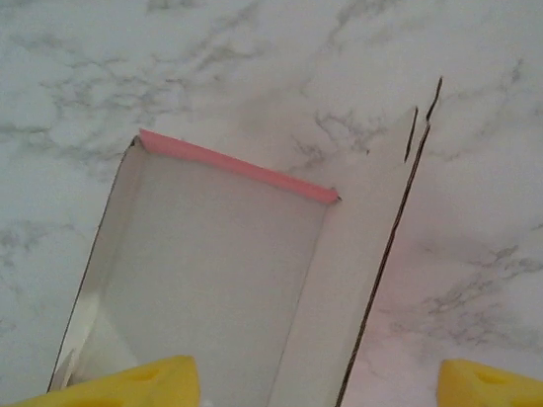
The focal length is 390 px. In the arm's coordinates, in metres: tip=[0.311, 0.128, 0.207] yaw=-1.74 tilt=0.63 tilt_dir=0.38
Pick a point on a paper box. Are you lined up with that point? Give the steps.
Paper box: pixel (235, 264)
Spot straight below the gripper: (416, 304)
Error right in the image ~ -0.112 m
Error up in the image ~ 0.027 m
Image right, in the arm's axes = (cos(yaw), sin(yaw)) = (cos(-1.74), sin(-1.74)) = (-0.168, -0.986)
Image up, in the arm's axes = (-sin(yaw), cos(yaw)) = (0.986, -0.168)
Move = error right * image right + error up * image up = -0.112 * (-0.168, -0.986) + 0.027 * (0.986, -0.168) = (0.045, 0.106) m
New position = tip + move = (0.311, 0.128) + (0.045, 0.106) = (0.356, 0.234) m
Distance to move = sqrt(0.045**2 + 0.106**2) = 0.115 m
Lined up (within 0.02 m)? 0.115 >= 0.02, so no
